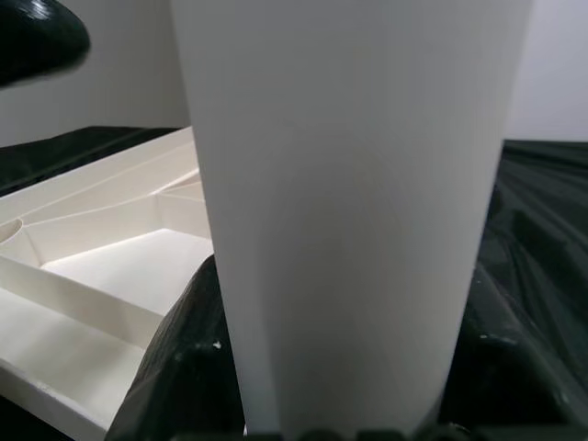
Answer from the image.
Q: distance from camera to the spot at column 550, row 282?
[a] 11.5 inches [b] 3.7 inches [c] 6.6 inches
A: a
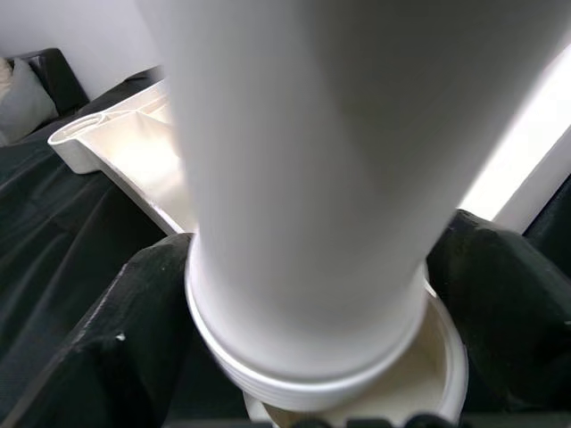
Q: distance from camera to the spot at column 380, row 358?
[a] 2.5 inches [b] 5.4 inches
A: a
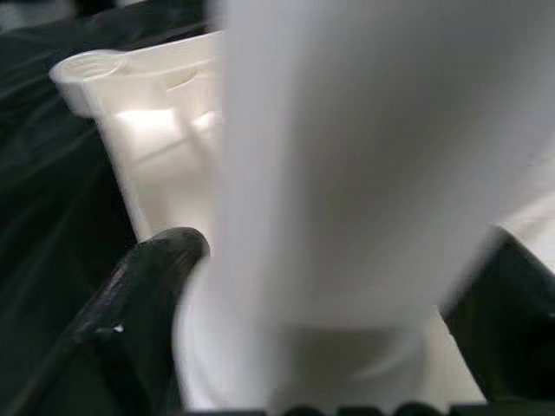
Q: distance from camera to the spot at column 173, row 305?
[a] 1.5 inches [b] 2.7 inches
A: b
